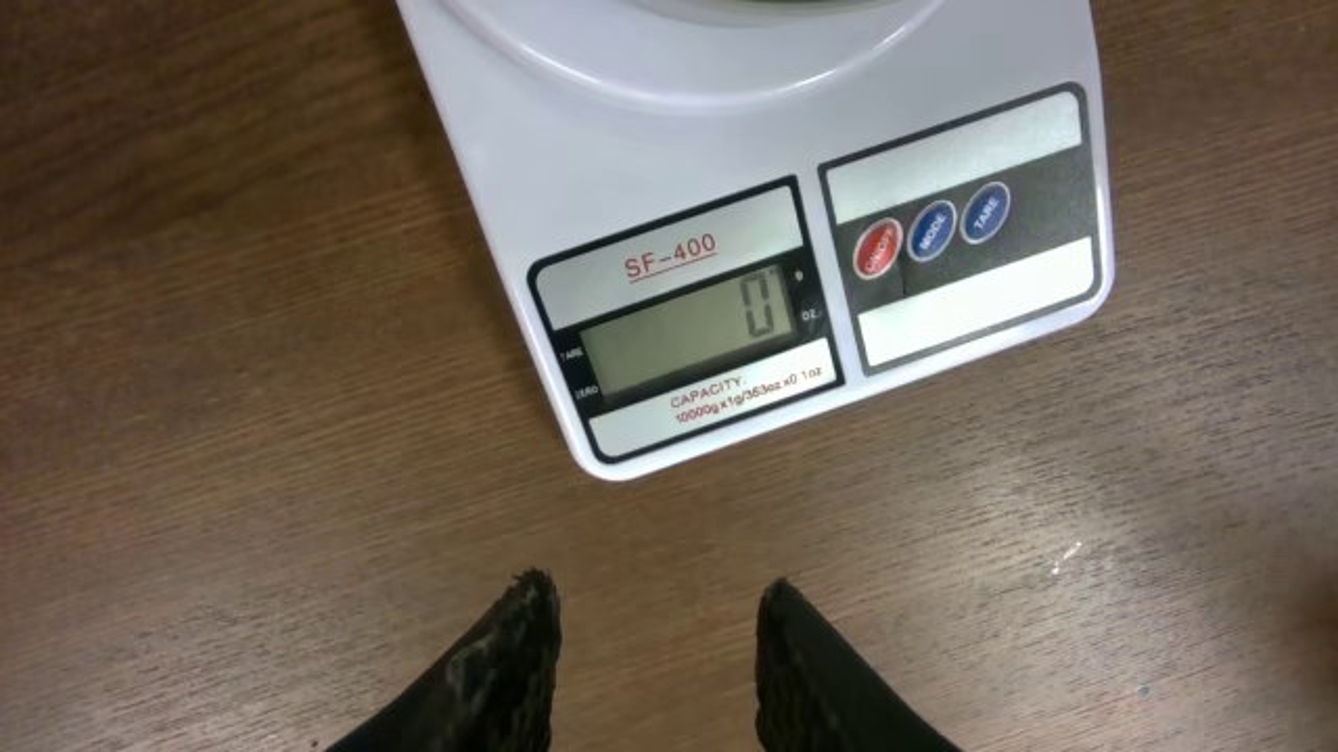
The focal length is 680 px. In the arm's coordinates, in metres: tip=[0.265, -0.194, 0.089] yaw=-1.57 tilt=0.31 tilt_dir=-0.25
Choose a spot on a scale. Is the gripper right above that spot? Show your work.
Scale: at (787, 180)
Where the gripper would land: (640, 457)
Gap right in the image ≈ 0.034 m
Gap up in the image ≈ 0.070 m
Image right, in the arm's axes = (cos(yaw), sin(yaw)) = (cos(-1.57), sin(-1.57)) = (0.001, -1.000)
Image up, in the arm's axes = (-sin(yaw), cos(yaw)) = (1.000, 0.001)
Move = gap right × image right + gap up × image up = 0.034 × (0.001, -1.000) + 0.070 × (1.000, 0.001) = (0.070, -0.034) m
New position = tip + move = (0.265, -0.194) + (0.070, -0.034) = (0.335, -0.228) m
Distance to move = √(0.070² + (-0.034)²) = 0.078 m
Lined up (within 0.02 m)? 0.078 ≥ 0.02, so no
